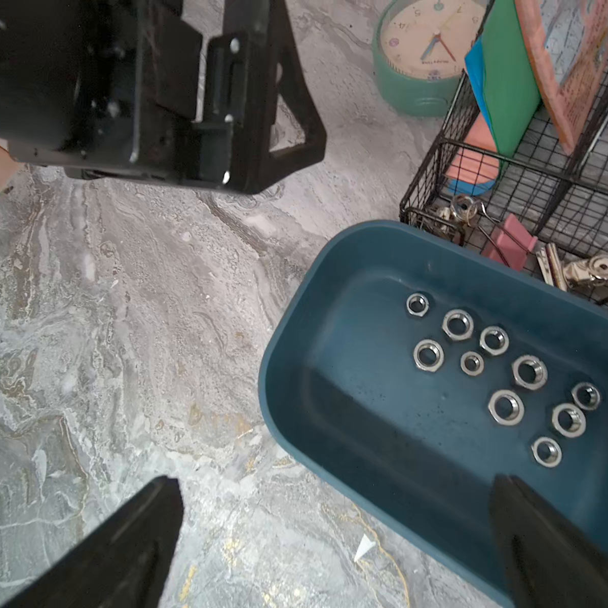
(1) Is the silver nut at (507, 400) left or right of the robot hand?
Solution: Right, as far as I can tell.
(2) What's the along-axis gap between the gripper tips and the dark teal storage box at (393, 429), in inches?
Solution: Looks like 5.3 in.
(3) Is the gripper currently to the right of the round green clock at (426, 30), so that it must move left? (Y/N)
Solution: N
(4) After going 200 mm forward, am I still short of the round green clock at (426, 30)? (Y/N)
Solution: Y
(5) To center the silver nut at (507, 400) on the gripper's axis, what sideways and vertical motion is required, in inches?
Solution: The sideways and vertical offset from the gripper's axis to the silver nut at (507, 400) is 5.0 in to the right and 3.6 in down.
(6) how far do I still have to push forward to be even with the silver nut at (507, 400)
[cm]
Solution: 13.9 cm from the fingertips.
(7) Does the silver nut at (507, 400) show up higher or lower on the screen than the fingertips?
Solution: The silver nut at (507, 400) is higher in the image.
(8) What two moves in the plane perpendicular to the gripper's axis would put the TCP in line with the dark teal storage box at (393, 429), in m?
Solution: It's 0.041 m to the right and 0.116 m down.
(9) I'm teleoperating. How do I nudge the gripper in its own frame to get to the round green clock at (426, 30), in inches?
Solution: The hand-frame displacement from the fingertips to the round green clock at (426, 30) is 3.3 in to the right, 6.3 in up and 13.9 in forward.
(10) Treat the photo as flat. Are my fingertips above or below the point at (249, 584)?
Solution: The fingertips appear above the point at (249, 584) in the photo.
